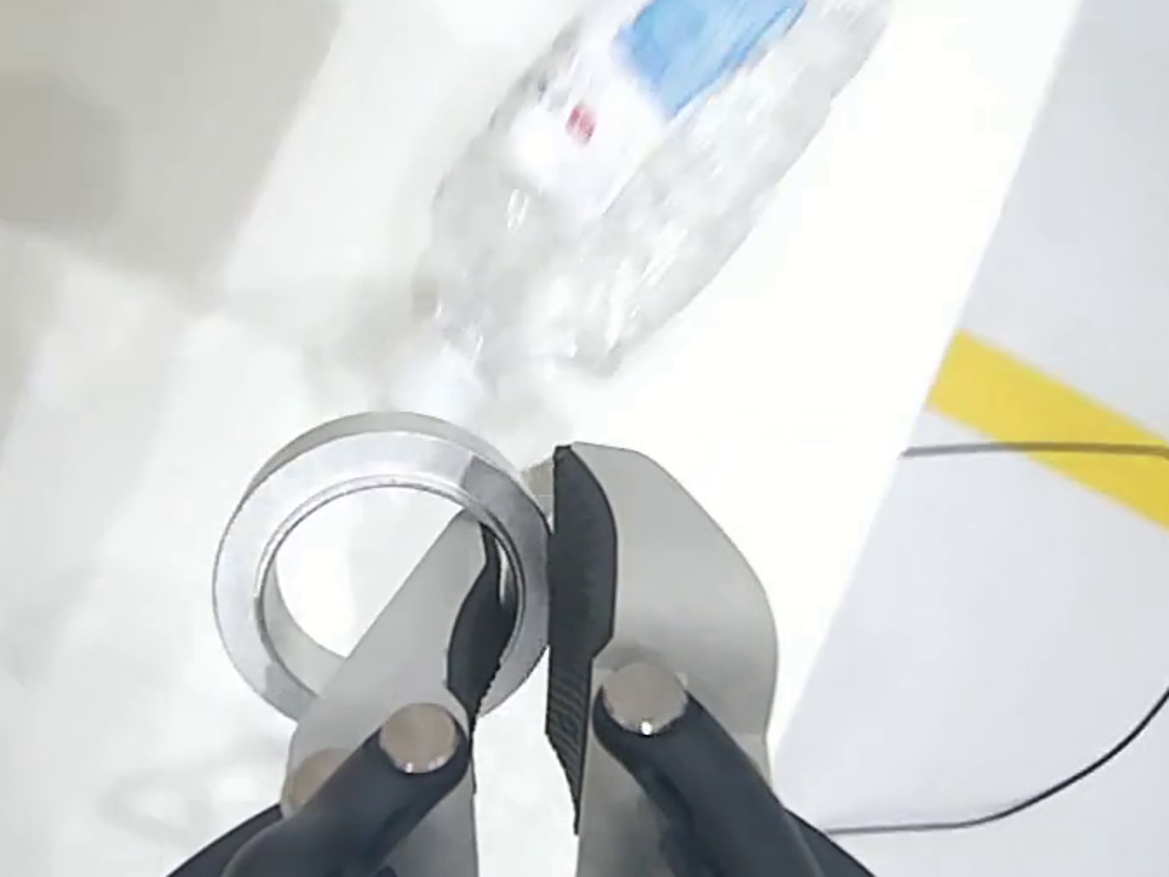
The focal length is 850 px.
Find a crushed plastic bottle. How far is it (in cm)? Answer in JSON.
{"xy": [629, 164], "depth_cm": 22.6}
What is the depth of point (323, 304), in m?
0.26
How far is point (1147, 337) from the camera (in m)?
1.04
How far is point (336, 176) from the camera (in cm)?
26.2
